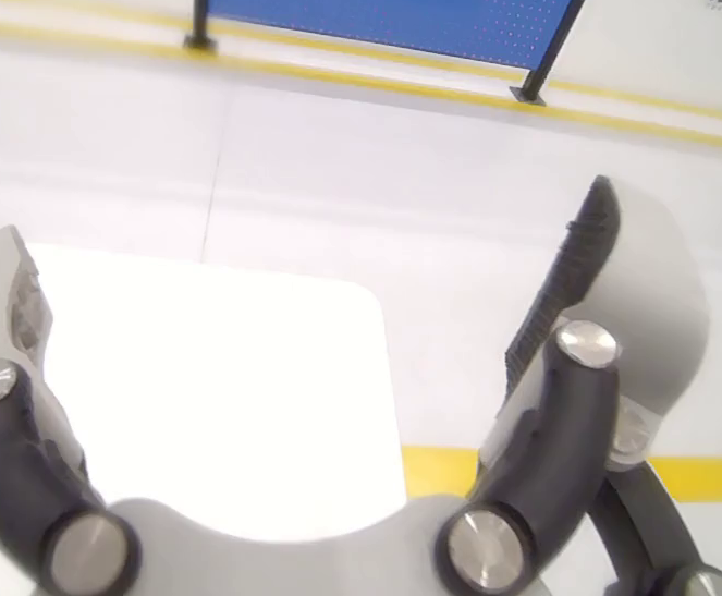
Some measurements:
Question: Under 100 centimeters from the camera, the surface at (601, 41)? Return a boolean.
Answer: false

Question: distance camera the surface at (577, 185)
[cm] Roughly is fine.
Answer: 186

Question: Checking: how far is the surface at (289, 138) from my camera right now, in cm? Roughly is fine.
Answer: 165

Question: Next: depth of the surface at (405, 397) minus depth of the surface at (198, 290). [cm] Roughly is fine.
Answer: 74

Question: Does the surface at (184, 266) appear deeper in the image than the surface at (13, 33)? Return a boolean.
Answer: false

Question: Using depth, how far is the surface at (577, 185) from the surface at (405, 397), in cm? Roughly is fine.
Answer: 112

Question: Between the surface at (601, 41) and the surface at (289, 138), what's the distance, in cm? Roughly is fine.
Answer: 149

